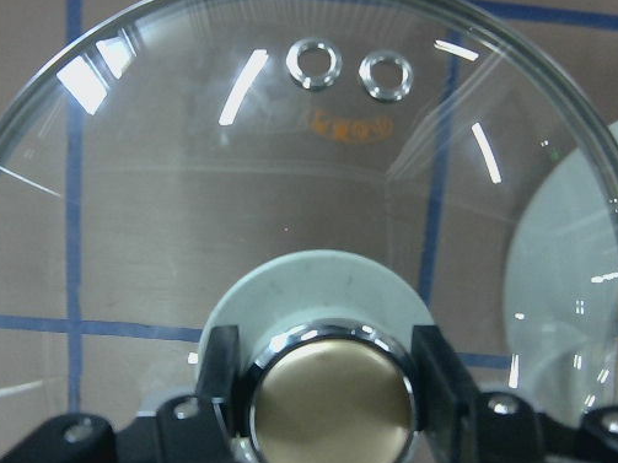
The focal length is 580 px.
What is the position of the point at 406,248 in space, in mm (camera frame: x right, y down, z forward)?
(64, 11, 382)

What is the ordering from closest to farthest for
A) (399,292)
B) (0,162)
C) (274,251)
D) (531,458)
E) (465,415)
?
1. (531,458)
2. (465,415)
3. (399,292)
4. (0,162)
5. (274,251)

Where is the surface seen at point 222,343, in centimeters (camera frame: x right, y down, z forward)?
(-2.1, 2.8, 14.2)

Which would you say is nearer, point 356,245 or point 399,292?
point 399,292

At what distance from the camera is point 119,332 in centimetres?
39.3

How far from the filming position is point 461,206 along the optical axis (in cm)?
35.9

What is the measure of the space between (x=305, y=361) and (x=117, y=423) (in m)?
0.306

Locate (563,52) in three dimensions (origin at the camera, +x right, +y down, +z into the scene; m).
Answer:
(0.162, -0.115, 0.371)

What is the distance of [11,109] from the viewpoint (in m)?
0.190

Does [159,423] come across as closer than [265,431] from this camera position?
Yes

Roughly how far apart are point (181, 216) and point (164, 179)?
37mm

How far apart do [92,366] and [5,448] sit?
15.6cm

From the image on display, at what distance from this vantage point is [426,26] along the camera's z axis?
0.679 feet

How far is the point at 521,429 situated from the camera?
0.343 feet

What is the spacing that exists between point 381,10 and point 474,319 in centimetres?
24.2

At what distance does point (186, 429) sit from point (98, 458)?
0.016 metres

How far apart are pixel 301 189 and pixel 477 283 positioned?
0.132 metres

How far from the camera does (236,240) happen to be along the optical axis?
373mm

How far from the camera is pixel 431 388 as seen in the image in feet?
0.452

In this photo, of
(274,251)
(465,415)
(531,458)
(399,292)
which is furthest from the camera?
(274,251)

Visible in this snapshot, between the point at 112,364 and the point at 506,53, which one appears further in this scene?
the point at 112,364

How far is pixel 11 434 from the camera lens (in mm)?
340

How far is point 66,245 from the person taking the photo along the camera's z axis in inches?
13.97
